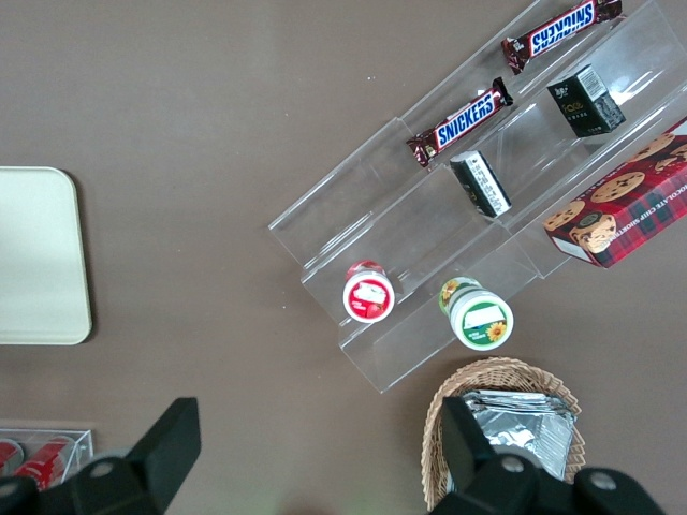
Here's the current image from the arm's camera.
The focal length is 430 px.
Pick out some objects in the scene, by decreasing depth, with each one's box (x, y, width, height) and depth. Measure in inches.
- brown wicker basket: [421, 357, 164, 154]; 24.3 in
- clear plastic bin: [271, 0, 416, 392]; 23.7 in
- silver foil package: [463, 391, 113, 89]; 22.8 in
- brown chocolate bar: [407, 77, 106, 89]; 19.4 in
- small black box: [450, 151, 61, 67]; 16.9 in
- white red-lidded cup: [342, 261, 53, 62]; 15.6 in

